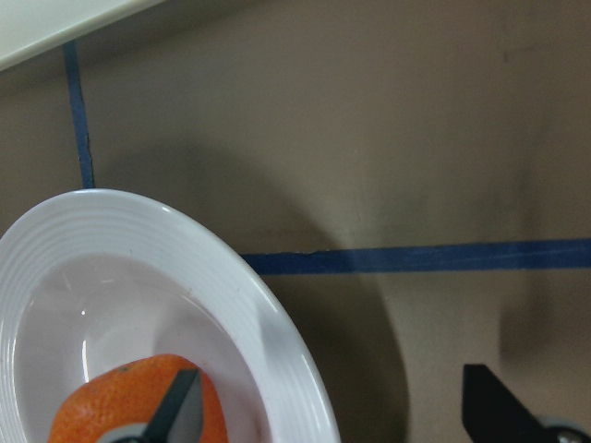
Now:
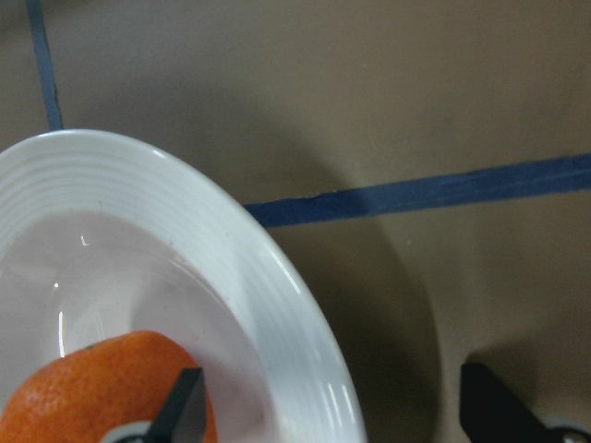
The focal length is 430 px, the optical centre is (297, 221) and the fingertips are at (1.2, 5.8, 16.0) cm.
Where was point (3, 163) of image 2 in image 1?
[42, 211]
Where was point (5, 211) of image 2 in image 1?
[43, 249]
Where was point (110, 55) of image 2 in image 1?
[137, 116]
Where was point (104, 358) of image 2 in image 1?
[147, 378]
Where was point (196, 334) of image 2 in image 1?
[206, 359]
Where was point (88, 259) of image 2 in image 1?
[113, 291]
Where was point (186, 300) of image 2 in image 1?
[199, 330]
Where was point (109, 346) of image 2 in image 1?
[147, 368]
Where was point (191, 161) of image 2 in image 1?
[207, 224]
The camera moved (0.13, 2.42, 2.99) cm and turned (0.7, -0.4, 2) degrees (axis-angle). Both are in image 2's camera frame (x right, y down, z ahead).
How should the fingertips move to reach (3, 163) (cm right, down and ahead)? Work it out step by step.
In image 1: (42, 211)
Lens distortion: small
Corrected for the turn = (42, 211) rotated by (-0.7, 0.4, -2) degrees = (46, 225)
Disparity in y = 225 - 163 = 62 px
Pixels from centre = 225 - 221 = 4 px
Depth = (focal length · move down - pixels from centre · move ahead) / disparity = (430 · 2.42 - 4 · 2.99) / 62 = (1040.6 - 11.96) / 62 = 1028.64 / 62 = 16.6 cm
Right of the camera = (x - centre x) · depth / focal length = (3 - 297) · 16.6 / 430 = -11.3 cm
Down from the camera = (y - centre y) · depth / focal length = (163 - 221) · 16.6 / 430 = -2.2 cm
From the fingertips = (right, down, depth) - fingertips = (-11.3, -2.2, 16.6) - (1.2, 5.8, 16.0) = (-12.5, -8.0, 0.6) cm
Would the fingertips close on that exact spot? no
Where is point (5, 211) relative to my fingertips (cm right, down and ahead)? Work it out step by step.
In image 1: (43, 249)
Lens distortion: small
Corrected for the turn = (43, 249) rotated by (-0.7, 0.4, -2) degrees = (48, 263)
Disparity in y = 263 - 211 = 52 px
Pixels from centre = 263 - 221 = 42 px
Depth = (focal length · move down - pixels from centre · move ahead) / disparity = (430 · 2.42 - 42 · 2.99) / 52 = (1040.6 - 125.58) / 52 = 915.02 / 52 = 17.6 cm
Right of the camera = (x - centre x) · depth / focal length = (5 - 297) · 17.6 / 430 = -12.0 cm
Down from the camera = (y - centre y) · depth / focal length = (211 - 221) · 17.6 / 430 = -0.4 cm
From the fingertips = (right, down, depth) - fingertips = (-12.0, -0.4, 17.6) - (1.2, 5.8, 16.0) = (-13.2, -6.2, 1.6) cm
Would the fingertips close on that exact spot? no
